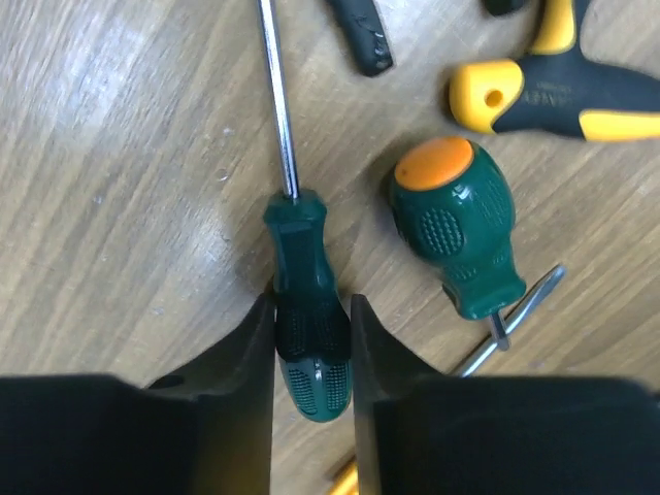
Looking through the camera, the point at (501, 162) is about 13.6 cm away.
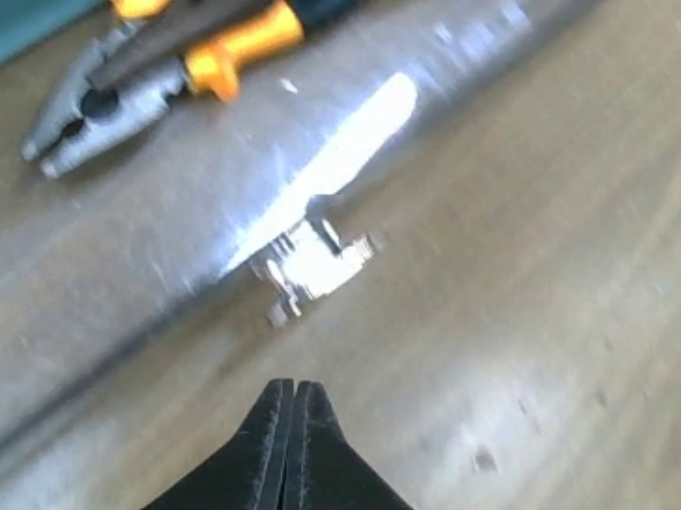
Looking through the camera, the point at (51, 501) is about 19.3 cm away.
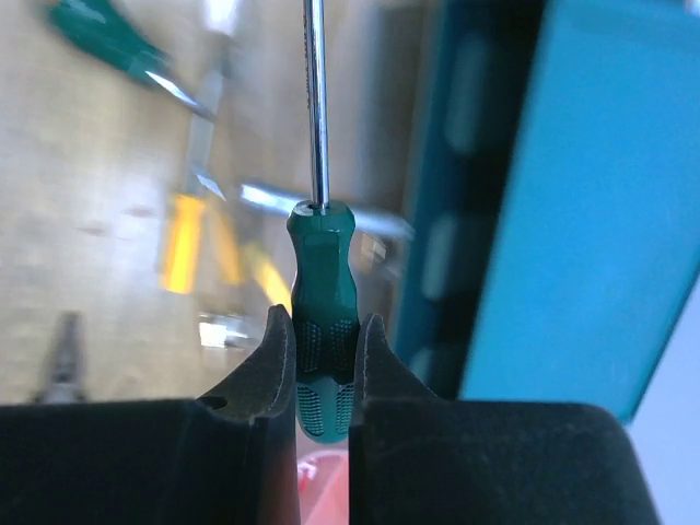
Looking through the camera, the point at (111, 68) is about 24.5 cm away.
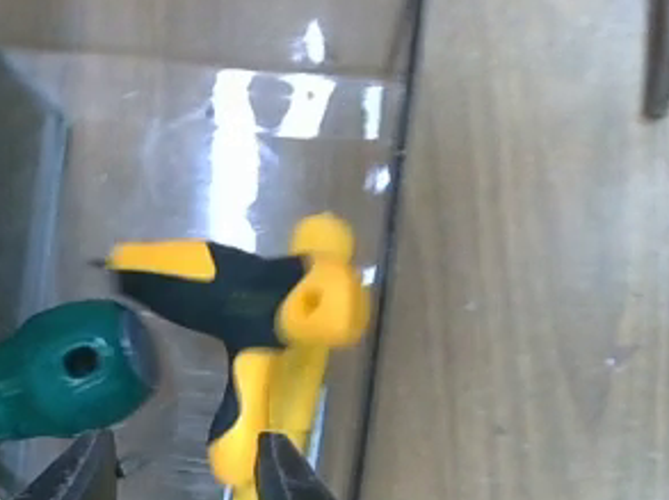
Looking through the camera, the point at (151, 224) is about 33.6 cm away.
